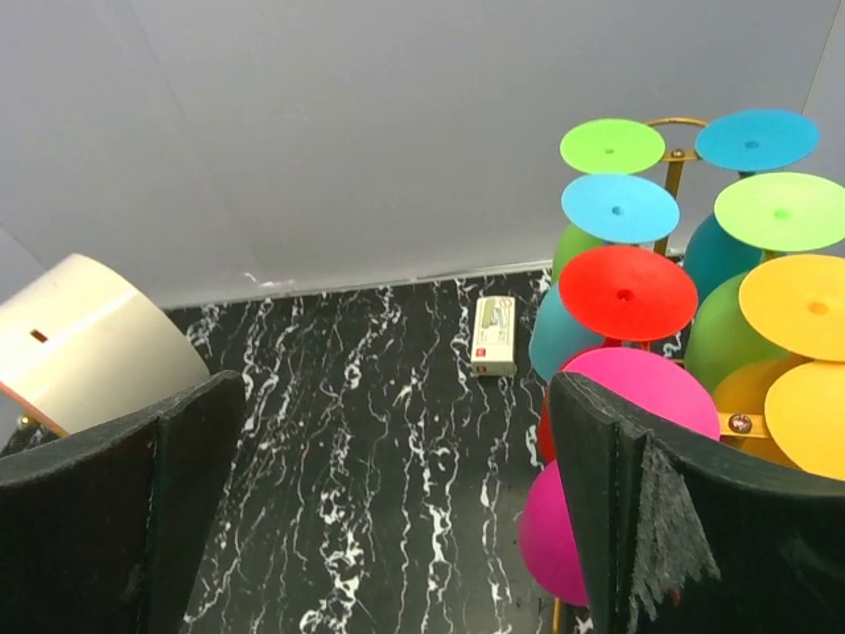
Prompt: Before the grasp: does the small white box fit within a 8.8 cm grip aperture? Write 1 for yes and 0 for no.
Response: 1

